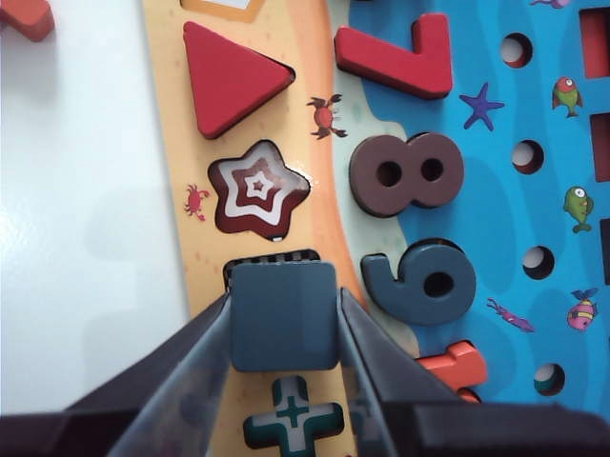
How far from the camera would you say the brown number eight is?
About 0.149m from the camera.

